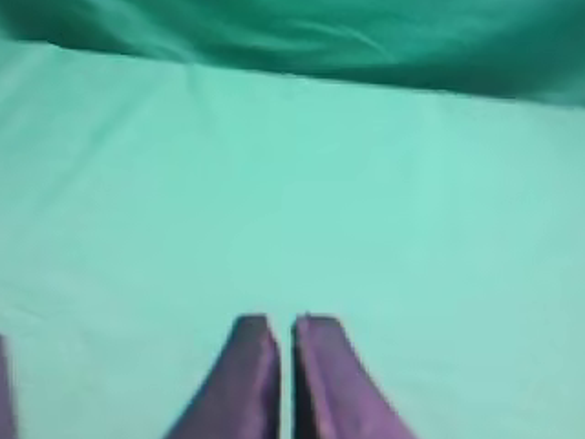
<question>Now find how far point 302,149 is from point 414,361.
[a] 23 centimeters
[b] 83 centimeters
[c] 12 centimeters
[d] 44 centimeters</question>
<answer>a</answer>
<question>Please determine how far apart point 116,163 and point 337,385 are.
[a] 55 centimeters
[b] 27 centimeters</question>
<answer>a</answer>
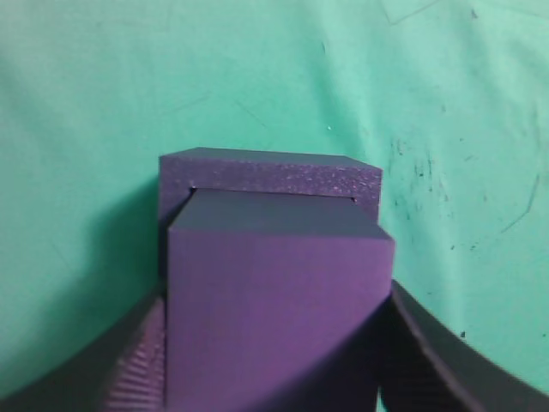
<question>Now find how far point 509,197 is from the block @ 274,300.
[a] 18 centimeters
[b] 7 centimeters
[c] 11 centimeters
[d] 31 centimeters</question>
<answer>a</answer>
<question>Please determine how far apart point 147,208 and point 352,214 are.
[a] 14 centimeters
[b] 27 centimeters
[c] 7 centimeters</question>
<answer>a</answer>
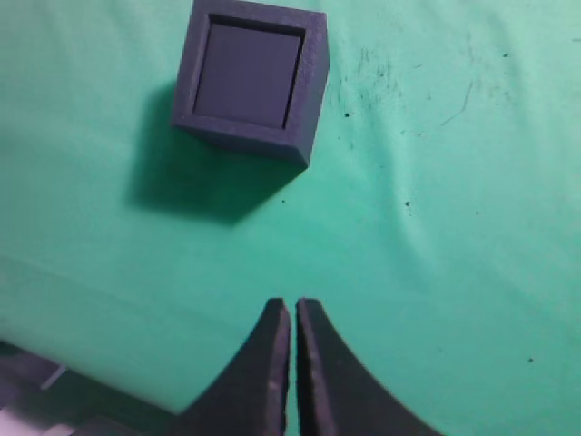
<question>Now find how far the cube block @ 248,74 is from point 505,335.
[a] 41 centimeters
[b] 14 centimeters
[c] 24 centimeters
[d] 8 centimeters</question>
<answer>c</answer>
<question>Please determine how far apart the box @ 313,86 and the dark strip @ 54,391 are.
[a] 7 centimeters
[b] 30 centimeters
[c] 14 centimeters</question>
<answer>b</answer>
